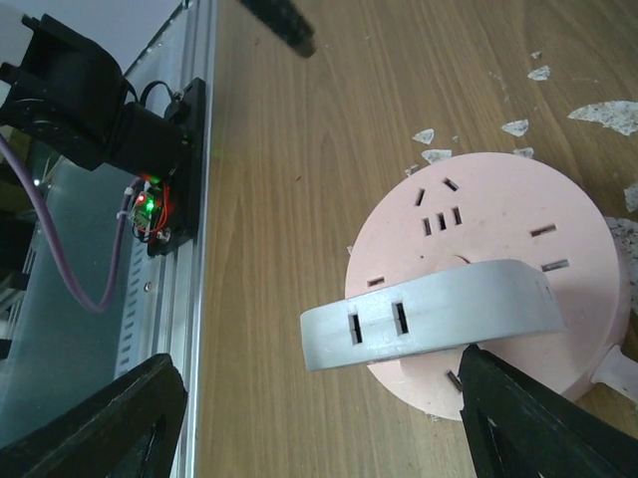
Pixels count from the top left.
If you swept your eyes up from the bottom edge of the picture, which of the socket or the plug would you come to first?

The plug.

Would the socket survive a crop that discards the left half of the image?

Yes.

